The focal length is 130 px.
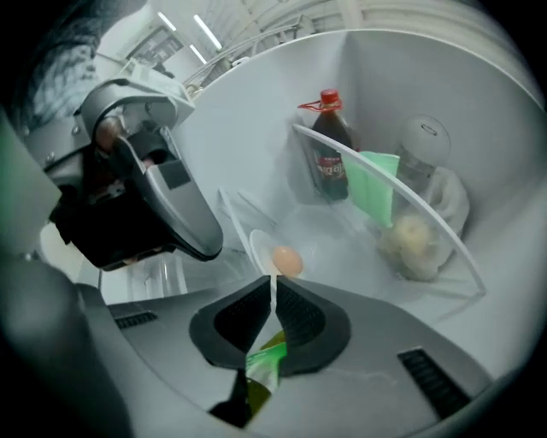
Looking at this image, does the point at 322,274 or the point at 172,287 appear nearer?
the point at 172,287

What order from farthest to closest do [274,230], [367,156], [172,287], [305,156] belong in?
[274,230] > [305,156] > [172,287] > [367,156]

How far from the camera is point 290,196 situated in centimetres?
39.8

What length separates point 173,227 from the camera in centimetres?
6.7

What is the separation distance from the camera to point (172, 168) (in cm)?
6.5

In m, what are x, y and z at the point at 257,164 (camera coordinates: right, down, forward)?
(-0.035, -0.111, 0.263)

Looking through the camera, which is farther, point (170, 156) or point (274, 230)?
point (274, 230)

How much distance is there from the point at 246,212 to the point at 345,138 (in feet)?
0.939

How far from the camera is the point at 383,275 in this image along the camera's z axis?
280 millimetres

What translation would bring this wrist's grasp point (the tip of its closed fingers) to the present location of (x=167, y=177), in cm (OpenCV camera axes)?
(-5.4, -7.6, -4.5)

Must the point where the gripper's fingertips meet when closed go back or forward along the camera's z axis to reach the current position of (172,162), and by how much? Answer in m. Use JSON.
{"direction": "back", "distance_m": 0.041}

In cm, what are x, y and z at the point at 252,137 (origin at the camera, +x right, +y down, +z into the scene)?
(-3.9, -14.6, 21.4)

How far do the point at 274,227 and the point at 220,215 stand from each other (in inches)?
8.75

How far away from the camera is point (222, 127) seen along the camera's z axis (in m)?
0.176

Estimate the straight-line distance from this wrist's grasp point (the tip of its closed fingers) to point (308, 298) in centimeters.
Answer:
4.7

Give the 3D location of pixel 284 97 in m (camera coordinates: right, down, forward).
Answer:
(0.018, -0.212, 0.181)

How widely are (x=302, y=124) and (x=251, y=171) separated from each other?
149 mm

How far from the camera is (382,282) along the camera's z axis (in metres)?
0.273

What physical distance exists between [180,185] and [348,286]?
0.423m

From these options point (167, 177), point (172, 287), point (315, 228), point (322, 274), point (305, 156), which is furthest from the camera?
point (315, 228)

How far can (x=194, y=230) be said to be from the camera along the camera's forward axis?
7.2cm

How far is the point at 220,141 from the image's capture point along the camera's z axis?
0.627 ft

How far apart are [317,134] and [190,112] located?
7.26 inches

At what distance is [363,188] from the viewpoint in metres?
0.190

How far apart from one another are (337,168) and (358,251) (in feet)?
0.812

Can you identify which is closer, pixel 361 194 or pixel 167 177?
pixel 167 177

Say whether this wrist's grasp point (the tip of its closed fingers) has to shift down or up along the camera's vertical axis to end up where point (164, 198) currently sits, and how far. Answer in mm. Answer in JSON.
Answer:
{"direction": "up", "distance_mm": 63}
